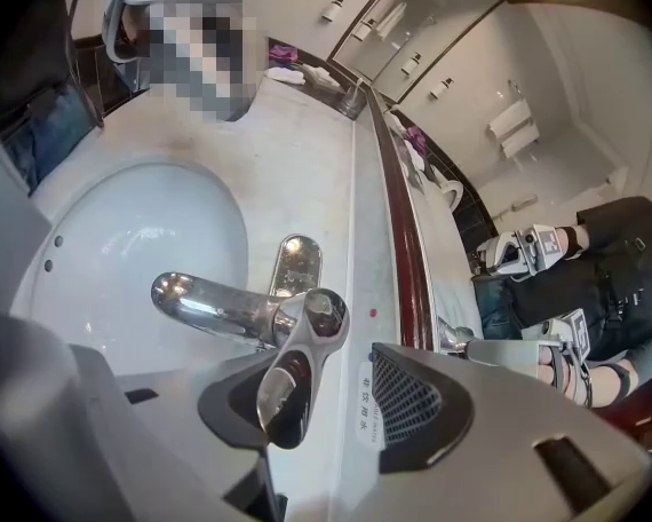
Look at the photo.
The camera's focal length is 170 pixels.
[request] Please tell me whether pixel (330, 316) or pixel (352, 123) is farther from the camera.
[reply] pixel (352, 123)
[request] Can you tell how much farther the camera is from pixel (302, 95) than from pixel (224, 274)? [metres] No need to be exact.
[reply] roughly 0.29 metres
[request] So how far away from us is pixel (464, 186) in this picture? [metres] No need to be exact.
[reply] roughly 1.20 metres
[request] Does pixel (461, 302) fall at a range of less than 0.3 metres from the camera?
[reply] no
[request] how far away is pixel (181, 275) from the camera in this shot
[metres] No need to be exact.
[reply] roughly 0.10 metres
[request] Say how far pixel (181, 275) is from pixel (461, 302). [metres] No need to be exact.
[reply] roughly 0.65 metres
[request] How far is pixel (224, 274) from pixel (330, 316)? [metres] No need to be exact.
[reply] roughly 0.15 metres
